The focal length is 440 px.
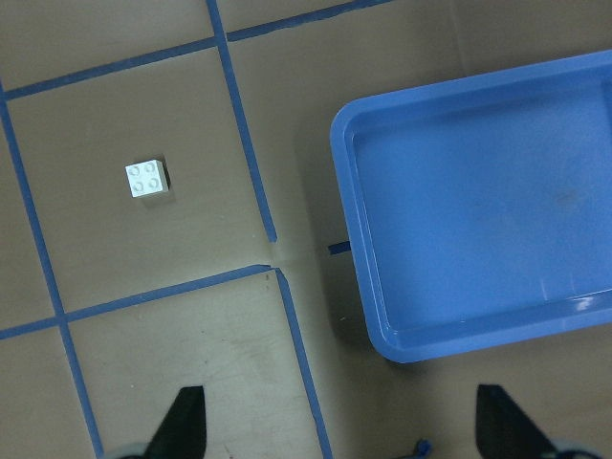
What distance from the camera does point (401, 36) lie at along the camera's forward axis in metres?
0.46

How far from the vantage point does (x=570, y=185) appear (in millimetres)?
463

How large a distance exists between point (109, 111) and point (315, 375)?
353 millimetres

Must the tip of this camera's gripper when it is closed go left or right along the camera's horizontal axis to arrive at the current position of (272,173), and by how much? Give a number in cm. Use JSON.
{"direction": "left", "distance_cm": 5.1}

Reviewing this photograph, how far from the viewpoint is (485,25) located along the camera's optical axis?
45.7 centimetres

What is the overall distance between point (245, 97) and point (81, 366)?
33.7 centimetres

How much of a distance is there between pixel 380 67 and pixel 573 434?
44.5 cm

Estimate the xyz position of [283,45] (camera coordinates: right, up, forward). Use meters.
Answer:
(-0.026, 0.193, 0.459)

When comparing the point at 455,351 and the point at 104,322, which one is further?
the point at 104,322

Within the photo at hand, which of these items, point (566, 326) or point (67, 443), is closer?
point (566, 326)

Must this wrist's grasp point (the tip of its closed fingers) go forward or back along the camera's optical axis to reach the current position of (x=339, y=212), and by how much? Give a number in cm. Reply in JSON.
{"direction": "forward", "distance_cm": 30.7}

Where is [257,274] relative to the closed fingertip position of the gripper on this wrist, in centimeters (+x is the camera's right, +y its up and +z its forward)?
(-6.6, 1.1, 31.1)

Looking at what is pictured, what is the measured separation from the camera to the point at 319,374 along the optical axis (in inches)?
18.74

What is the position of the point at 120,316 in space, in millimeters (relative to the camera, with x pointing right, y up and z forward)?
(-201, -90, 474)

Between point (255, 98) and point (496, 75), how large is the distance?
0.24 meters

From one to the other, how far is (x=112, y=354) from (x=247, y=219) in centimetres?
20.5

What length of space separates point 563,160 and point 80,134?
506mm

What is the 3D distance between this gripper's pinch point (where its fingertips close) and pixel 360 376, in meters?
0.33

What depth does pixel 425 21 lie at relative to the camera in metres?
0.46

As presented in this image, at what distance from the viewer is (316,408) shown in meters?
0.48

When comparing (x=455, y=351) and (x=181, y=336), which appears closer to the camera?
(x=455, y=351)

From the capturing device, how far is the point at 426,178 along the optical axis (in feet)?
1.52

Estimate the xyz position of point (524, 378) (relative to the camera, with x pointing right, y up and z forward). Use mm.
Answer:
(232, -158, 475)

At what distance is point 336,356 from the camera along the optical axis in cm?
47.5

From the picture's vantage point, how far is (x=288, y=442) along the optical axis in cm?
48.0
